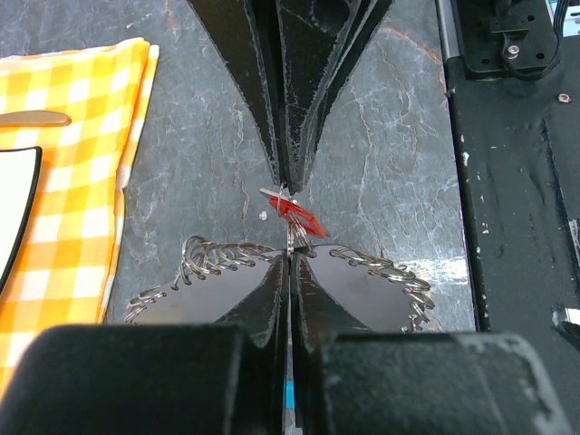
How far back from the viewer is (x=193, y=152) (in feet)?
1.04

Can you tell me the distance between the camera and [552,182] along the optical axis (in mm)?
251

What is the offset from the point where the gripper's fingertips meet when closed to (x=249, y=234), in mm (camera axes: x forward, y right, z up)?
(131, -34, 6)

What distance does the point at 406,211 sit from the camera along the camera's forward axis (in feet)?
0.87

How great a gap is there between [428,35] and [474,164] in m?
0.13

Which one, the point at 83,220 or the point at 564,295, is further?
the point at 83,220

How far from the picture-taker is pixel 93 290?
27.9 centimetres

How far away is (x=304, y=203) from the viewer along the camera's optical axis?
0.923ft

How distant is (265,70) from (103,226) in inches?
10.16

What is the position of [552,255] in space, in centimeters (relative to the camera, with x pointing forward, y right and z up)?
(23.6, 17.2, -2.5)

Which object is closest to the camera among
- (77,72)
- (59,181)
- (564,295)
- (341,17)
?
(341,17)

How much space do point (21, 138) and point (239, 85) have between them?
1.217 feet

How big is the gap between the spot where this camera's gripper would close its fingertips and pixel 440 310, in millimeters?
140

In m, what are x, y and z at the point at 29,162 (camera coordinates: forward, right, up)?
(0.316, -0.239, 0.050)

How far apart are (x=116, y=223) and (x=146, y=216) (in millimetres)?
25

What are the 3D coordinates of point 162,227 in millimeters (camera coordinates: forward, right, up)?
(296, -111, -7)

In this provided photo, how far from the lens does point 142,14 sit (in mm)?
394

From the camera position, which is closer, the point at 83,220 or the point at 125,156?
the point at 83,220

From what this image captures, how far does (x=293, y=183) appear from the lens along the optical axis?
0.444 feet

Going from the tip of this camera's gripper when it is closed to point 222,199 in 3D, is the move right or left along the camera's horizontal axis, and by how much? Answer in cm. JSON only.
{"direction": "left", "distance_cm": 5.9}

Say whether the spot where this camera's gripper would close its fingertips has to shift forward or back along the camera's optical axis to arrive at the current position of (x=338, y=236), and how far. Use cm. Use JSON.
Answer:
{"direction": "forward", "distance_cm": 11.8}

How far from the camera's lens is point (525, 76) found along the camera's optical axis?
275mm

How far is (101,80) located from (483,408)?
1.386ft

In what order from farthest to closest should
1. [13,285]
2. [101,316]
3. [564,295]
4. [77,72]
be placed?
[77,72] > [13,285] > [101,316] > [564,295]

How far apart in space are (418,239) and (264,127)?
181 millimetres

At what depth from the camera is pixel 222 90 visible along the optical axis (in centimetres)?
33.5

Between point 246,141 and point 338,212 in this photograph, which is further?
point 246,141
